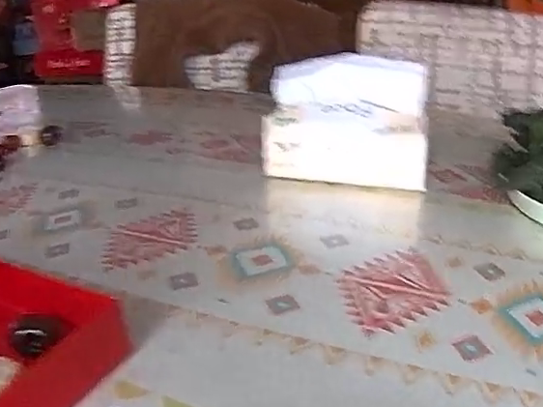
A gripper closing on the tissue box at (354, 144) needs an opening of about 6.8 cm.
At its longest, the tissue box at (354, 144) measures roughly 14.1 cm.
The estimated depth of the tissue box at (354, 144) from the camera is 48.9 cm.
